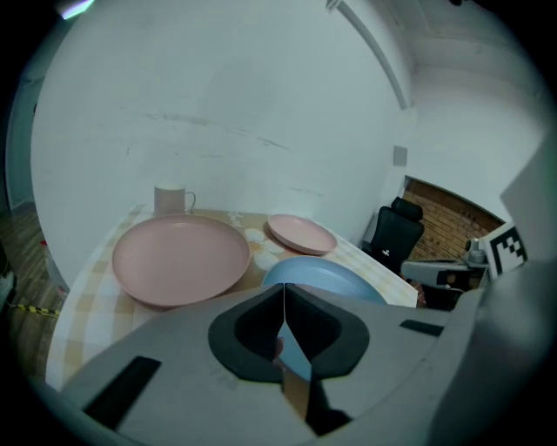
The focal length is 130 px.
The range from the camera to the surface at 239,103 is 33.0 cm.
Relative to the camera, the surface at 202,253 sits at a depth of 24.1 cm.
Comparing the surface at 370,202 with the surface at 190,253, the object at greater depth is the surface at 370,202.
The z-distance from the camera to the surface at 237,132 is 37.5 cm.
